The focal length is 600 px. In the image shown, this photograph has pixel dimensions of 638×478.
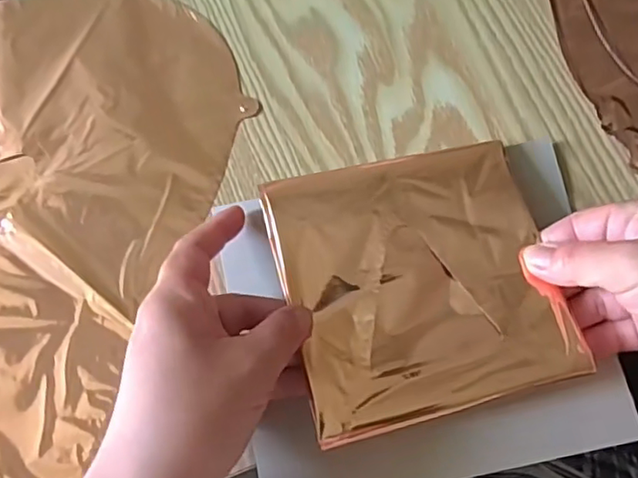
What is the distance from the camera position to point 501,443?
32.1 cm

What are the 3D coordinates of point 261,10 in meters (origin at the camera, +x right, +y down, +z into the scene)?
(-0.036, -0.142, 0.373)

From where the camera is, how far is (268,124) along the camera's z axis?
354mm

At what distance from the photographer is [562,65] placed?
358 mm

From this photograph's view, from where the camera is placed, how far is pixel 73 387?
317mm

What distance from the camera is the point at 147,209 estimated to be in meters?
0.339

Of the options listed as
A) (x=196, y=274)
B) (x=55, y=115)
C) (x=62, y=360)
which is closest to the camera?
(x=196, y=274)

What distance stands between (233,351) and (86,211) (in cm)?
14.5

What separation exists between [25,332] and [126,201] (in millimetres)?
89

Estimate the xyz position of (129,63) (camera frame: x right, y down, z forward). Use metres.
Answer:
(-0.115, -0.106, 0.363)

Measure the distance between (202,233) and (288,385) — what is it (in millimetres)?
87

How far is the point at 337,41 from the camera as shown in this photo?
0.367 meters

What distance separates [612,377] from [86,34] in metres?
0.360

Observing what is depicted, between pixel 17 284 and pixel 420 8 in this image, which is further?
pixel 420 8

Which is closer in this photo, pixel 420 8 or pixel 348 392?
pixel 348 392

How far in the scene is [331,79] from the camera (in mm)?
360

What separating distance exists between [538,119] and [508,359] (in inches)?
5.72

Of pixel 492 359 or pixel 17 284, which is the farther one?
pixel 17 284

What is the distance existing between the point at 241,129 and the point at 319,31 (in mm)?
79

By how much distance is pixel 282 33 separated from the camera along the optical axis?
36.9 centimetres

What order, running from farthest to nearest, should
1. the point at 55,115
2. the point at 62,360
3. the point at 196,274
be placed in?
1. the point at 55,115
2. the point at 62,360
3. the point at 196,274

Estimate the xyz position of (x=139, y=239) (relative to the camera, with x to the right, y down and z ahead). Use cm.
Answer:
(-10.0, 0.0, 33.3)

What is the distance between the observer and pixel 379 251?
0.310 m
